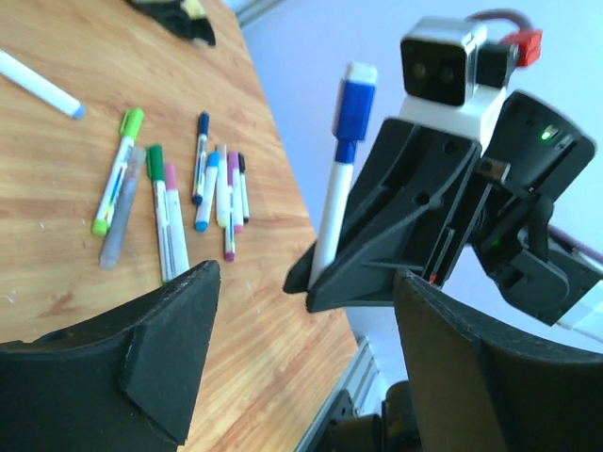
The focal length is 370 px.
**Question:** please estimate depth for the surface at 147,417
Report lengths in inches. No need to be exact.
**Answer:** About 3 in

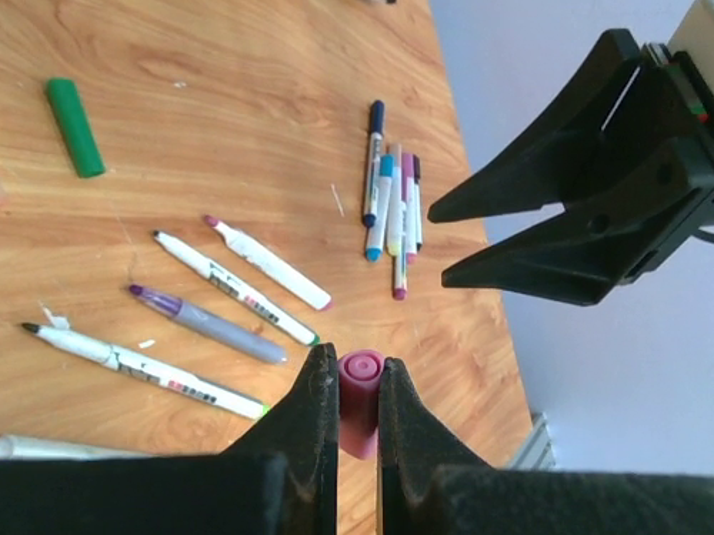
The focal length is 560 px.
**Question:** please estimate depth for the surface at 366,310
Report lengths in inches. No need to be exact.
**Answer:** About 17 in

